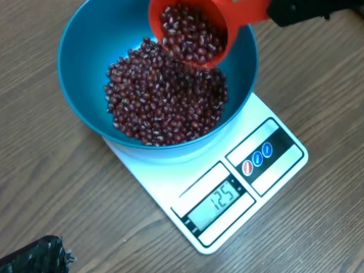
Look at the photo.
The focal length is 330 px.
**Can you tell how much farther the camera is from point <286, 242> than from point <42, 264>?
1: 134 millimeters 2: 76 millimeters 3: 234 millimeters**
3

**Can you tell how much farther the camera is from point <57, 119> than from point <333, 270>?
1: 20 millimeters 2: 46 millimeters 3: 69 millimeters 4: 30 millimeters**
3

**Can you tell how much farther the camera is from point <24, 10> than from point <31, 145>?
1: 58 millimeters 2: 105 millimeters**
1

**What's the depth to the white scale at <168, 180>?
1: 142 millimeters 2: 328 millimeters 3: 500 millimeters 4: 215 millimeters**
2

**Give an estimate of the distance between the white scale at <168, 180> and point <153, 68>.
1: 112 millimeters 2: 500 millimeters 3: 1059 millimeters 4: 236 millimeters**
1

